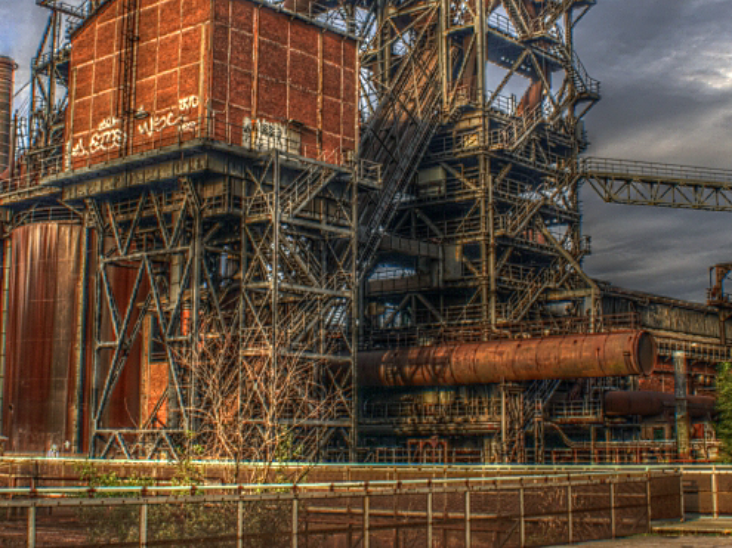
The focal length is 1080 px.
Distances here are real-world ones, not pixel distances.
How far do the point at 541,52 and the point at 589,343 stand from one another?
2355cm

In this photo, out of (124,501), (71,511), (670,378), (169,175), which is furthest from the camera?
(670,378)

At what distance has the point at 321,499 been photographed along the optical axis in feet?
53.2

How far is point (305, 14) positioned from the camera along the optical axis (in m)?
51.5

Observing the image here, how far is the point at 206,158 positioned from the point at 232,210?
218cm

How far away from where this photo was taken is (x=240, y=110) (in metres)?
41.8

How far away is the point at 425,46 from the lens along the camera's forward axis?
186ft

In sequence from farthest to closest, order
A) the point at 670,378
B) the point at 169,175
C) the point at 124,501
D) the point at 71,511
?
the point at 670,378
the point at 169,175
the point at 71,511
the point at 124,501

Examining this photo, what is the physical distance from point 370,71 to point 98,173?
1893cm

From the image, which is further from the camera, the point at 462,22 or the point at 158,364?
the point at 462,22

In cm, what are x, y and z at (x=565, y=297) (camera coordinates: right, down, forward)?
(970, 111, 5254)

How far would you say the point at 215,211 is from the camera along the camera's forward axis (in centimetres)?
4078

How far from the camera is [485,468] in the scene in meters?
26.2

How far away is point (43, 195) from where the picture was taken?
160 ft

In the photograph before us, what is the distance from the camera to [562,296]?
52.5m

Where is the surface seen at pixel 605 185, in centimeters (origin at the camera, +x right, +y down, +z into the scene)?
(1253, -466, 5607)

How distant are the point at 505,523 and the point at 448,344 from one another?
24885 millimetres

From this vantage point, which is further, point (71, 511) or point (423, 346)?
point (423, 346)

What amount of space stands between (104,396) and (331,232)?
11.1 m

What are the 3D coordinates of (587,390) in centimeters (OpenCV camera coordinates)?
(985, 514, 4833)

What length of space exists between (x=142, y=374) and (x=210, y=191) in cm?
792

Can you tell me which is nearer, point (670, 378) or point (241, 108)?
point (241, 108)

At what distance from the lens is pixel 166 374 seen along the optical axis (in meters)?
42.5
